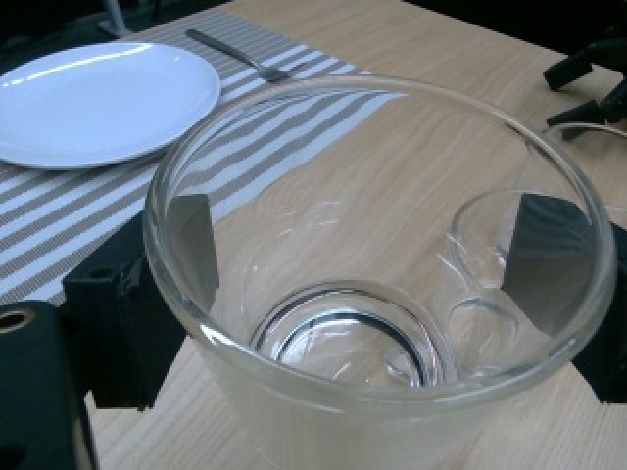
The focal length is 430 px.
(1) distance from camera to point (x=161, y=147) in mm? No need to be exact. Say it as you would aloud.
Solution: three hundred fifty-six millimetres
(2) Point (x=42, y=245) vs point (x=55, y=153): is the first one farther from the camera?
Solution: no
(3) What is the distance between point (x=55, y=153) and point (x=533, y=402), measured point to point in mm? No need to be exact. Say it as you would aloud.
Solution: three hundred seventy millimetres
(4) Say which is nearer to the lens: point (x=559, y=239) or point (x=533, y=402).
Solution: point (x=559, y=239)
(5) What's the camera depth reading for point (x=290, y=284) in mm? No need to be exact. Say it as you would aloud.
Solution: one hundred fifty millimetres
